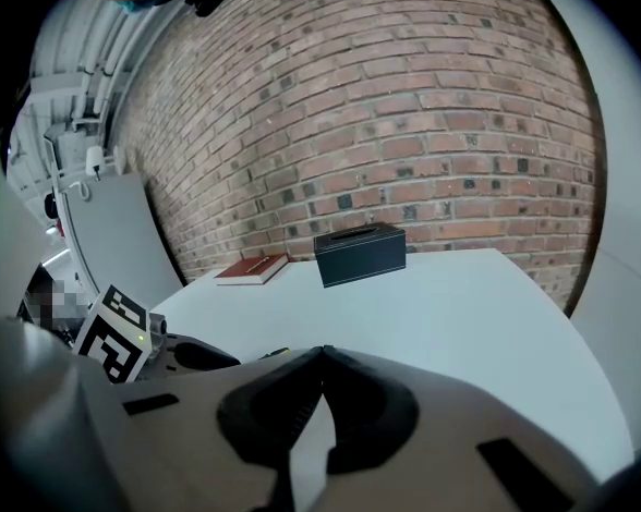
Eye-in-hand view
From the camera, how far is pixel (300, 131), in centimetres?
Pixel (300, 131) is at a depth of 41.0cm.
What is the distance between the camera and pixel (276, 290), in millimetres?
The camera sees pixel (276, 290) at a depth of 427mm.
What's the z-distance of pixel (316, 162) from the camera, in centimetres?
Pixel (316, 162) lies at roughly 43.6cm from the camera.
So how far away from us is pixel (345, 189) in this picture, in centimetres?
The camera sees pixel (345, 189) at a depth of 44.2cm.
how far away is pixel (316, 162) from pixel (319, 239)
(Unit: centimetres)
The estimated distance from pixel (316, 162) to pixel (319, 239) is 22.3cm.
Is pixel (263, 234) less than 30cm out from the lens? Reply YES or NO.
NO
